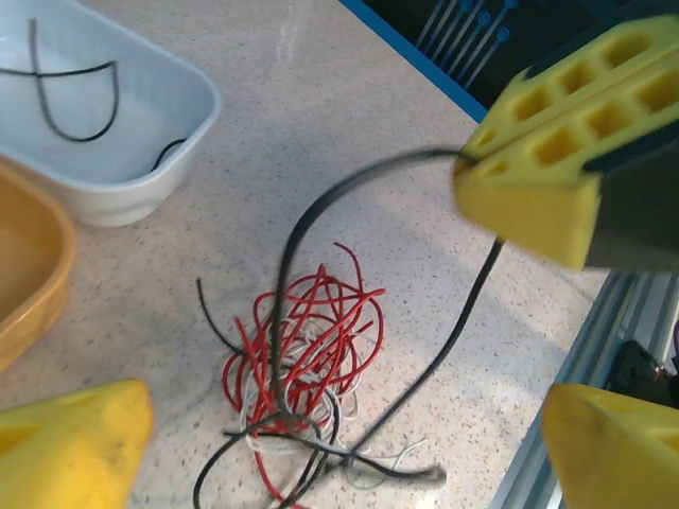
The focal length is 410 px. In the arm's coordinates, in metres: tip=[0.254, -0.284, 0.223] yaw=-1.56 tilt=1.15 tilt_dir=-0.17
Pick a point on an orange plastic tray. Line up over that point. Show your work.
Orange plastic tray: at (36, 228)
Spot straight below the gripper: (220, 499)
Error right in the picture ≈ -0.149 m
Error up in the picture ≈ 0.143 m
Picture right, in the arm's axes = (cos(yaw), sin(yaw)) = (cos(-1.56), sin(-1.56)) = (0.011, -1.000)
Picture up, in the arm's axes = (-sin(yaw), cos(yaw)) = (1.000, 0.011)
Move = error right × picture right + error up × picture up = -0.149 × (0.011, -1.000) + 0.143 × (1.000, 0.011) = (0.141, 0.151) m
Target = tip + move = (0.254, -0.284) + (0.141, 0.151) = (0.395, -0.133) m
Length of the move = √(0.141² + 0.151²) = 0.207 m
Already lined up (within 0.02 m)? 0.207 ≥ 0.02, so no
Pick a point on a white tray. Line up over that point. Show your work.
White tray: at (104, 195)
Spot straight below the gripper: (220, 499)
Error right in the picture ≈ -0.112 m
Error up in the picture ≈ 0.162 m
Picture right, in the arm's axes = (cos(yaw), sin(yaw)) = (cos(-1.56), sin(-1.56)) = (0.011, -1.000)
Picture up, in the arm's axes = (-sin(yaw), cos(yaw)) = (1.000, 0.011)
Move = error right × picture right + error up × picture up = -0.112 × (0.011, -1.000) + 0.162 × (1.000, 0.011) = (0.161, 0.114) m
Target = tip + move = (0.254, -0.284) + (0.161, 0.114) = (0.415, -0.170) m
Length of the move = √(0.161² + 0.114²) = 0.197 m
Already lined up (within 0.02 m)? 0.197 ≥ 0.02, so no
